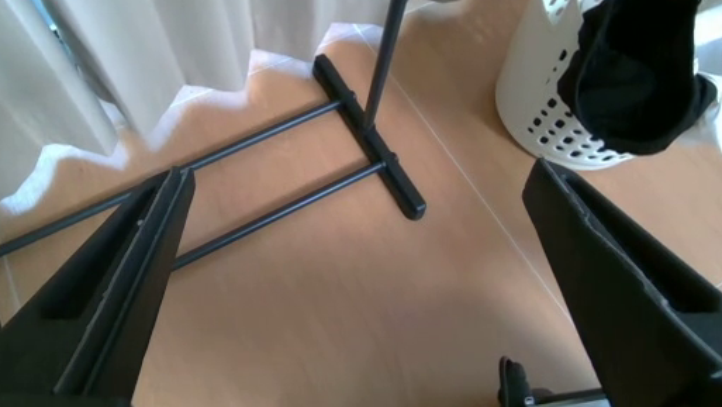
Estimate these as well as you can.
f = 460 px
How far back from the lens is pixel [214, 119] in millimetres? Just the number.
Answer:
936
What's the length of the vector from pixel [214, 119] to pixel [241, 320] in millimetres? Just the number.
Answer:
422
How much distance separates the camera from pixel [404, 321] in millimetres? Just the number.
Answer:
814
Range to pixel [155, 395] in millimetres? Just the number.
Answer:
716
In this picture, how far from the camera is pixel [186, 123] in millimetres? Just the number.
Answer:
922
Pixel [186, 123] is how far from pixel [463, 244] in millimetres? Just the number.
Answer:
607
